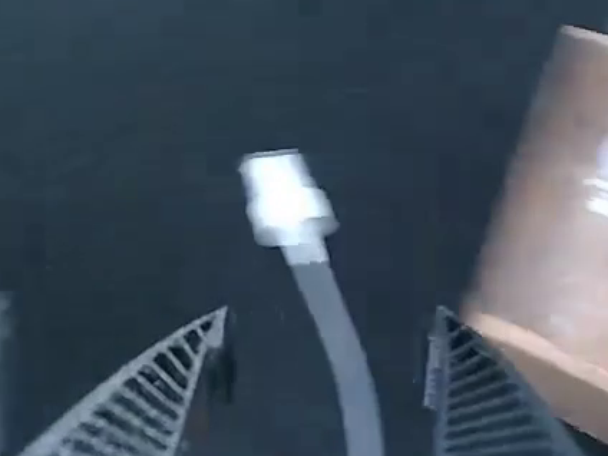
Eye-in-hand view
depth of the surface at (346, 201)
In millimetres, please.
295 millimetres.
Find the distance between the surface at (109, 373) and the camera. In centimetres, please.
26.7 centimetres.
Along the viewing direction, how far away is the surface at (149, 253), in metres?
0.287 metres.
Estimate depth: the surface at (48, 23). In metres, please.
0.335 metres.
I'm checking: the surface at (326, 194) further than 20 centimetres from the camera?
Yep.
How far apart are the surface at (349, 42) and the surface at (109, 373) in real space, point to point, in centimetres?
19.5 centimetres.
